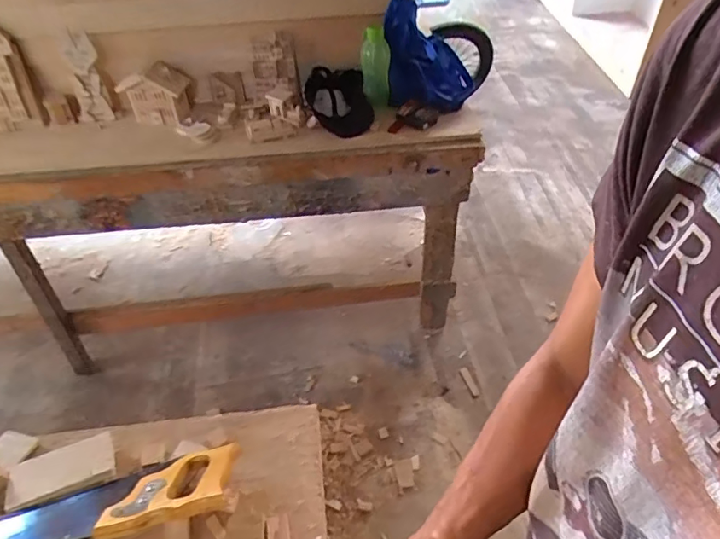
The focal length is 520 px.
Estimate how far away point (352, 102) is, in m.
1.291
